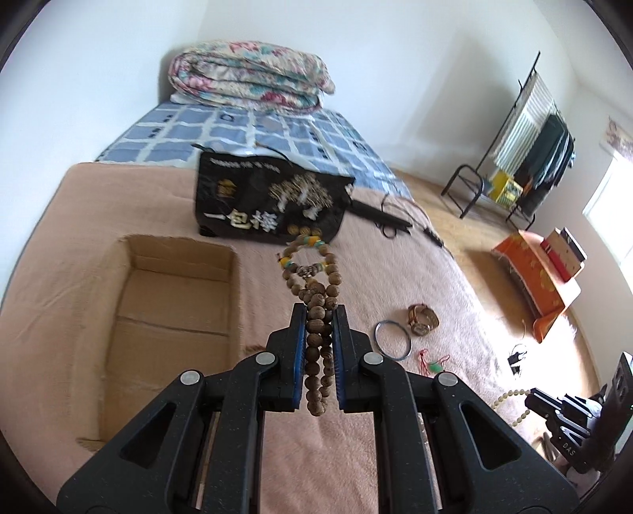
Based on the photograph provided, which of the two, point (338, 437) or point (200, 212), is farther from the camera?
point (200, 212)

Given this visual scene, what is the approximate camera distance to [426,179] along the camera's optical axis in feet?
6.752

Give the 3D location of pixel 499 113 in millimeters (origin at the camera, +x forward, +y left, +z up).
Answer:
(1539, -1714, 1282)

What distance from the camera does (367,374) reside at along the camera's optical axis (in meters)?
0.072

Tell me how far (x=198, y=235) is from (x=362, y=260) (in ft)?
0.969

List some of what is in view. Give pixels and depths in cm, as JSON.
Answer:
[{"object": "open cardboard box", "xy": [166, 316], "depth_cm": 25.1}]

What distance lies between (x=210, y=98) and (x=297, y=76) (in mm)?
381

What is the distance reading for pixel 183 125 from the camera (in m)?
0.657

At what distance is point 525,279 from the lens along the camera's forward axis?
120.9cm

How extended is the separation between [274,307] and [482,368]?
410mm

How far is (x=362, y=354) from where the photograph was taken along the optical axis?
0.083 metres

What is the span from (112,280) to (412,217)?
0.684 meters

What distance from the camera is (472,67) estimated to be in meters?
1.234

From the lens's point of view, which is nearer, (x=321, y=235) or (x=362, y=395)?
(x=362, y=395)

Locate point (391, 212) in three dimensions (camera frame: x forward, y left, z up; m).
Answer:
(0.614, -0.194, 0.098)

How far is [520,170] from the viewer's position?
1.690 meters

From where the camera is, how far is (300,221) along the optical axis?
384mm

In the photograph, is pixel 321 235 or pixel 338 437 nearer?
pixel 338 437
